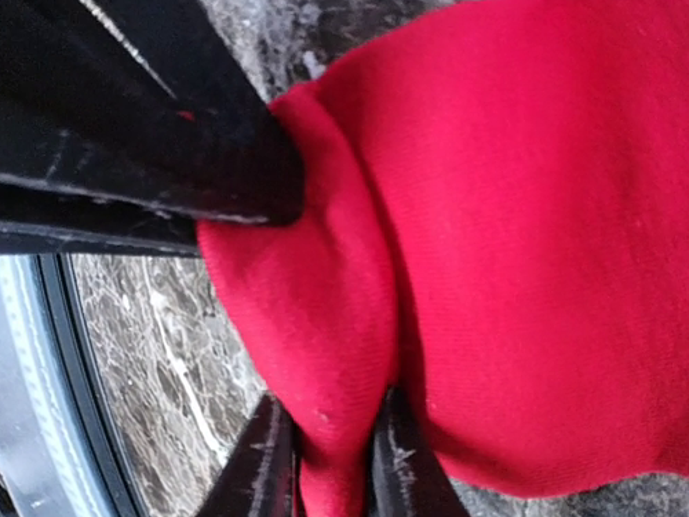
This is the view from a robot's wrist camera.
the spot at [149, 403] depth estimate: 6 inches
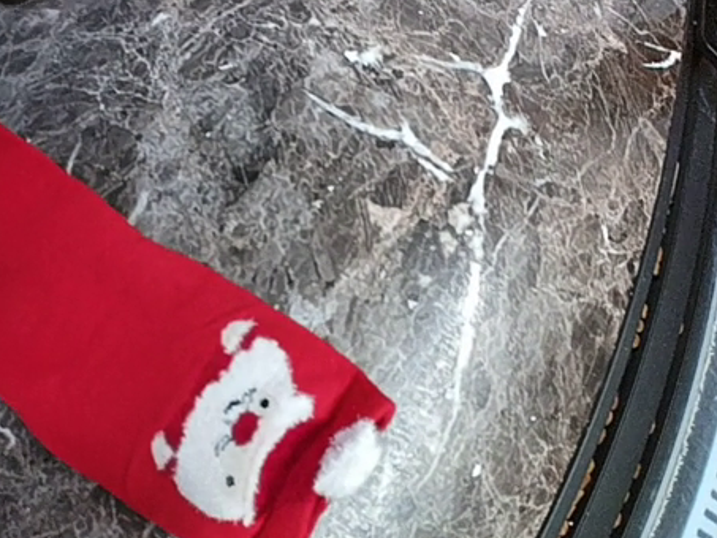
the spot at [157, 32] depth estimate: 8 inches
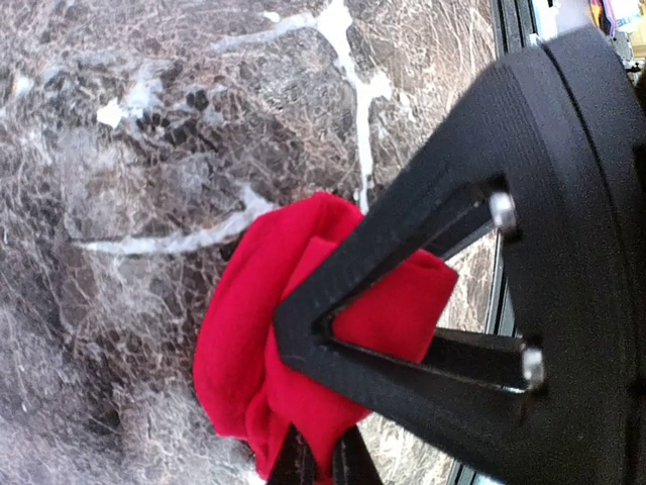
the spot at [342, 348] depth estimate: 3 inches
